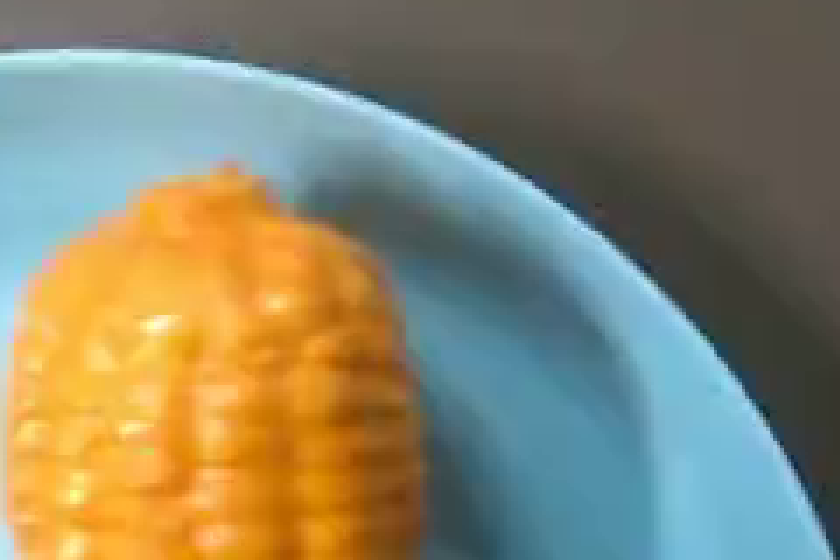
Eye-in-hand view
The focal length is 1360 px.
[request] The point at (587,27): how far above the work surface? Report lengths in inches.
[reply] 0 in
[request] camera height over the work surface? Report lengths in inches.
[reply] 7 in
